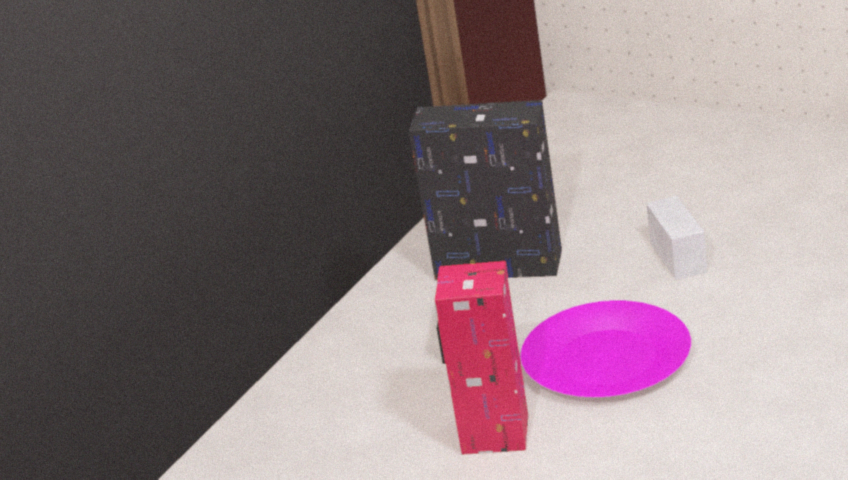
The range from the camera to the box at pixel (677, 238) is 7.4 ft.
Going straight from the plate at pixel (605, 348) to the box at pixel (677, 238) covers 0.6 ft.
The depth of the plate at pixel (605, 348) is 7.1 ft.
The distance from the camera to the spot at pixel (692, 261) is 7.5 ft.
